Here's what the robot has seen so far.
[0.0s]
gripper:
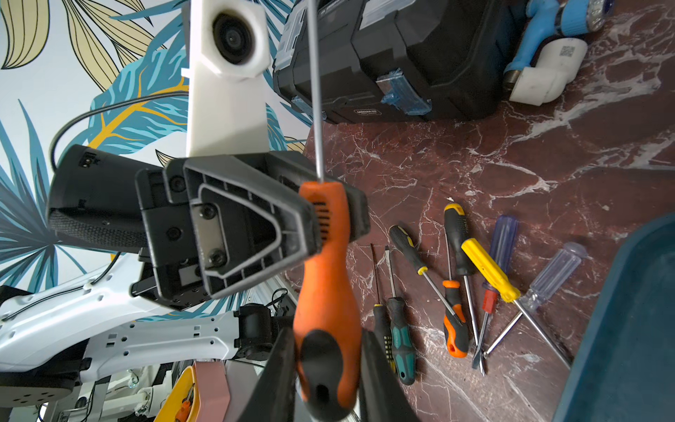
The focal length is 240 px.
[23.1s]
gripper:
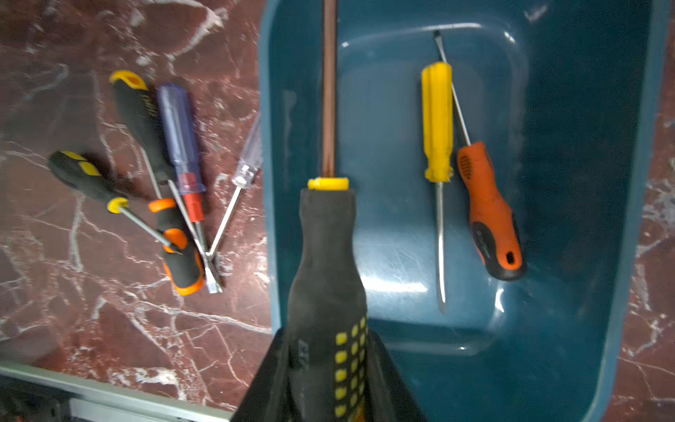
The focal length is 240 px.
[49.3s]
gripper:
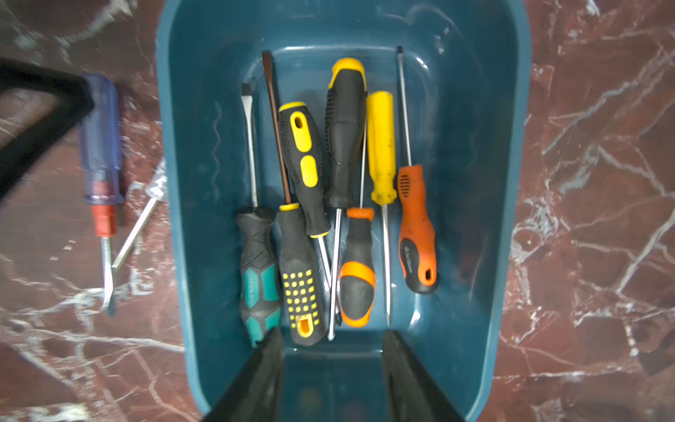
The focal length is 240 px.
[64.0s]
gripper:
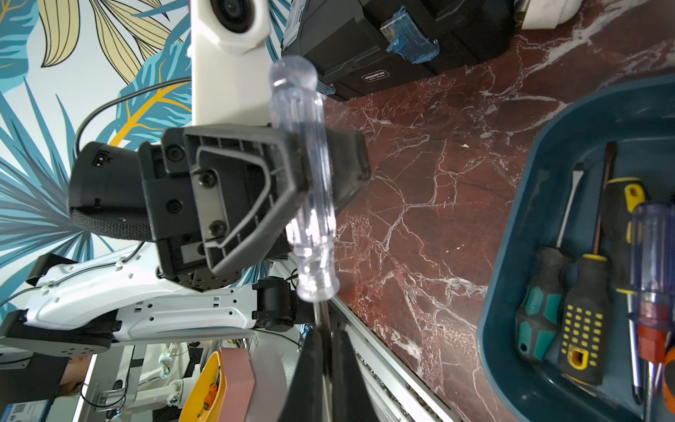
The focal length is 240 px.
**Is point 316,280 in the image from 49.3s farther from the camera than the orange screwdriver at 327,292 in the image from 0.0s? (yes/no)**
yes

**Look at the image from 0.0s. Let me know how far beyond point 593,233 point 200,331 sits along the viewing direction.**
157mm

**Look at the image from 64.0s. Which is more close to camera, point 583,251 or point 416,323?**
point 583,251

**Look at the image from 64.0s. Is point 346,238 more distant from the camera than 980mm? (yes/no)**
no

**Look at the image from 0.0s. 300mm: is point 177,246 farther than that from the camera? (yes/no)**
no

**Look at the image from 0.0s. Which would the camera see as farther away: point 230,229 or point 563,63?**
point 563,63

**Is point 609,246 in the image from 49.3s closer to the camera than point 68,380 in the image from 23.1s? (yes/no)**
yes

